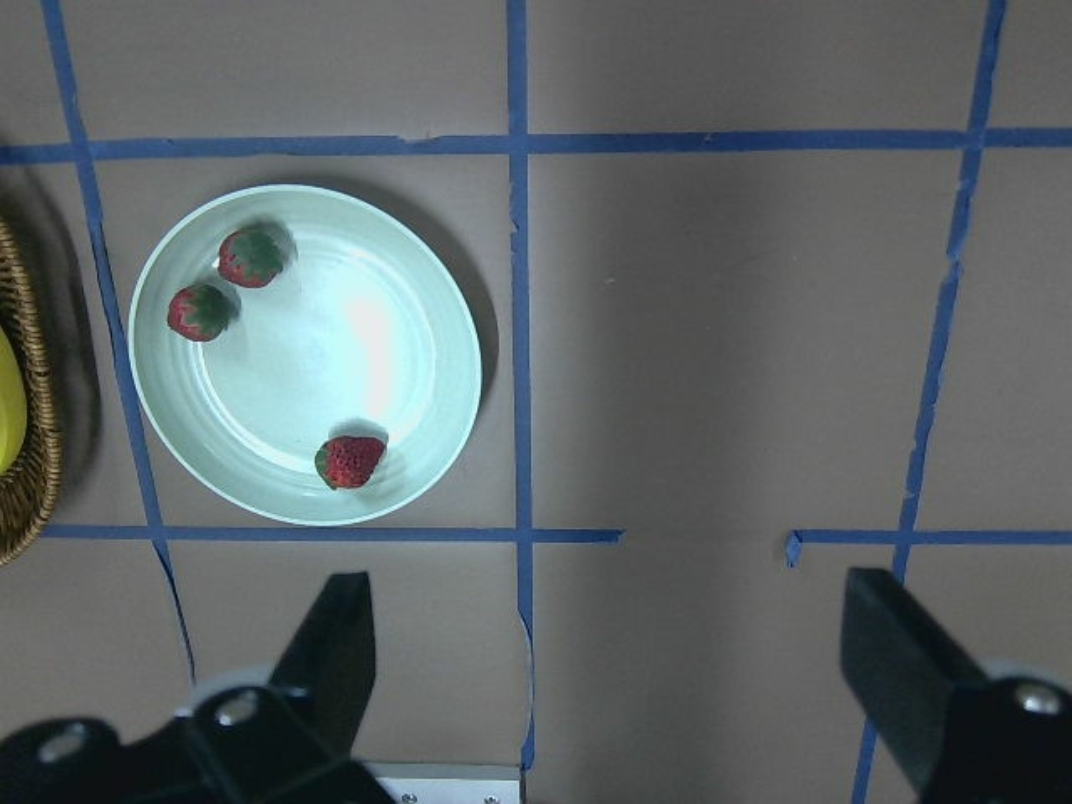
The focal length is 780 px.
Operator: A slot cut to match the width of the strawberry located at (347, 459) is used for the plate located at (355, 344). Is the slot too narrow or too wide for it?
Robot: too narrow
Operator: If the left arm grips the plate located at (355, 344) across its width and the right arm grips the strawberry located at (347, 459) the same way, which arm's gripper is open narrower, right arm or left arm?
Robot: right arm
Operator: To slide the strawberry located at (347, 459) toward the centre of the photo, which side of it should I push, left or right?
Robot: left
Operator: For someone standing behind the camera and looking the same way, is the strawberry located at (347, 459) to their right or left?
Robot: left
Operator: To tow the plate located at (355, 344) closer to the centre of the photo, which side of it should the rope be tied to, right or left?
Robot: right
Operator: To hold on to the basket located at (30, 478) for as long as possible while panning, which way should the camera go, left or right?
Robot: left
